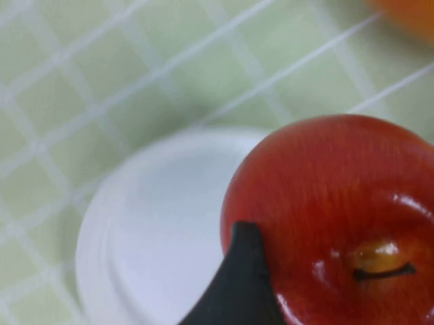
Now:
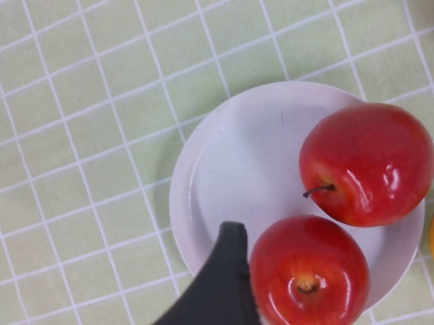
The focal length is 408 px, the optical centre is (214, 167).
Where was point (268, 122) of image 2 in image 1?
[180, 177]
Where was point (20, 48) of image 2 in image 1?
out of view
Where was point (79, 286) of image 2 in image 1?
out of view
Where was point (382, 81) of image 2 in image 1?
[307, 106]
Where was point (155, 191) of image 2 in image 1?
[63, 277]
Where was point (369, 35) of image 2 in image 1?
[281, 50]
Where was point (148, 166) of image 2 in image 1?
[48, 249]
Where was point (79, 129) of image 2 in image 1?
out of view
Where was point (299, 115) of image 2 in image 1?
[214, 163]
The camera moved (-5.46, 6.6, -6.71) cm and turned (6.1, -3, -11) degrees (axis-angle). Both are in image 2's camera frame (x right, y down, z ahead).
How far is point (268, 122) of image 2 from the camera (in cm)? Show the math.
Match in image 1: (180, 177)
Lens distortion: small
With the camera's turn undone = (180, 177) rotated by (-6.1, 3, 11) degrees = (196, 216)
Disparity in y = 216 - 122 = 94 px
Pixels from centre = 216 - 167 = 49 px
Depth = (focal length * move down - pixels from centre * move ahead) / disparity = (408 * 6.6 - 49 * (-6.71)) / 94 = (2692.8 - (-328.79)) / 94 = 3021.59 / 94 = 32.1 cm
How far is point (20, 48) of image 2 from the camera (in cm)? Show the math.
Match in image 1: out of view, so can't triangulate
Depth by eye: about 37.0 cm
